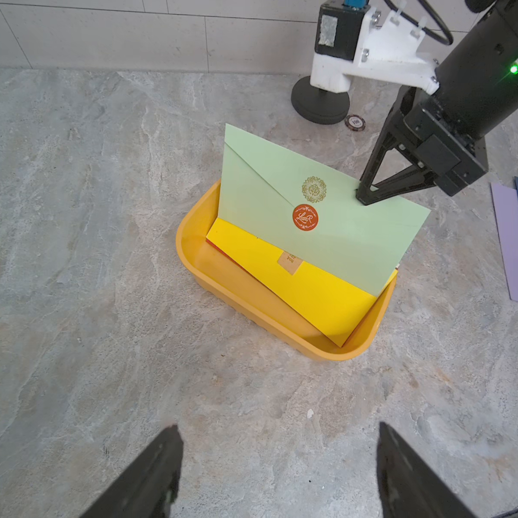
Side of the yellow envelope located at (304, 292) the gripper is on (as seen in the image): left
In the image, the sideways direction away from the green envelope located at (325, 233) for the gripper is left.
